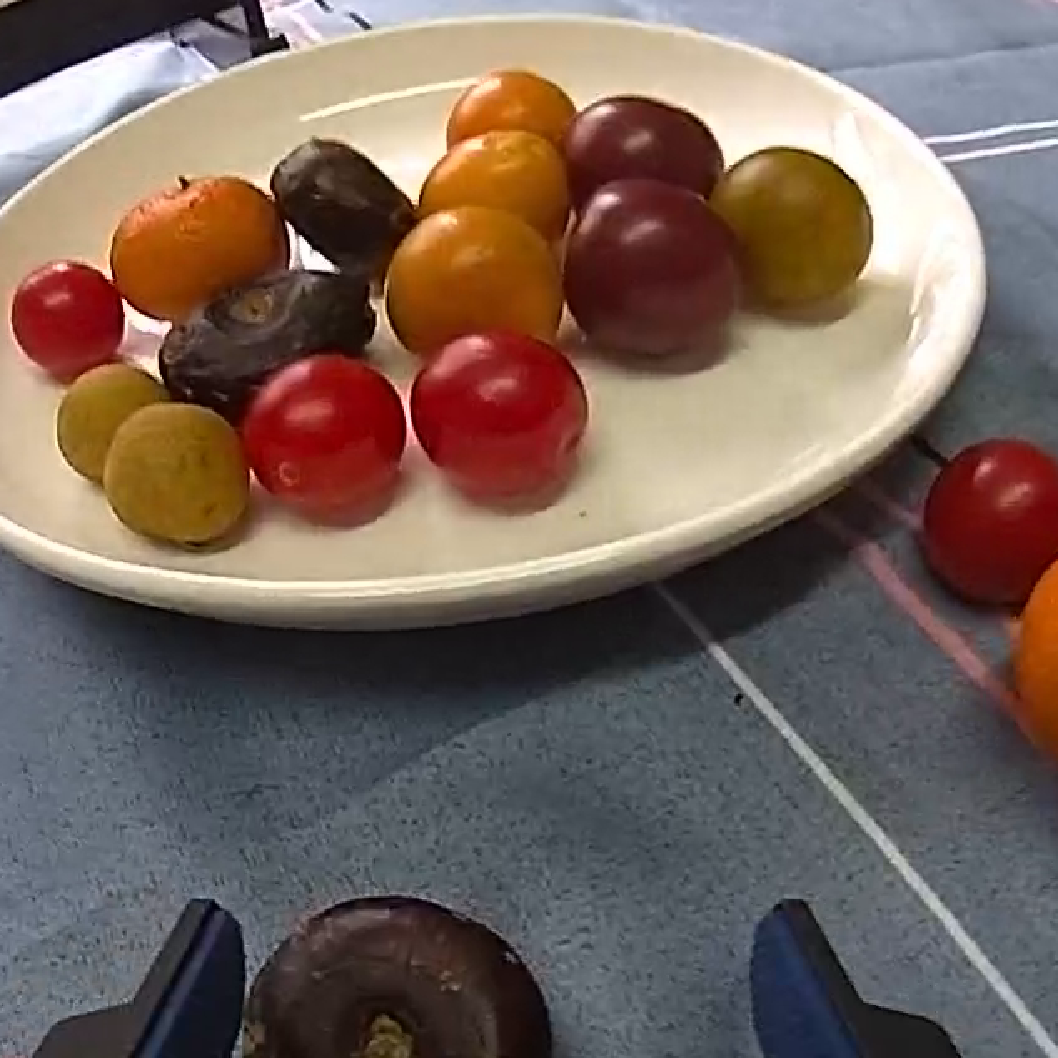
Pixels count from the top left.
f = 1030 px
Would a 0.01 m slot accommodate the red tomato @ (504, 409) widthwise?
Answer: no
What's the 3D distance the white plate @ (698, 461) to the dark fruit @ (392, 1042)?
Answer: 0.125 m
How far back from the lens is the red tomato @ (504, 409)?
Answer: 0.176 m
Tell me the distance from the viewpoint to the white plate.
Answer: 0.194 m
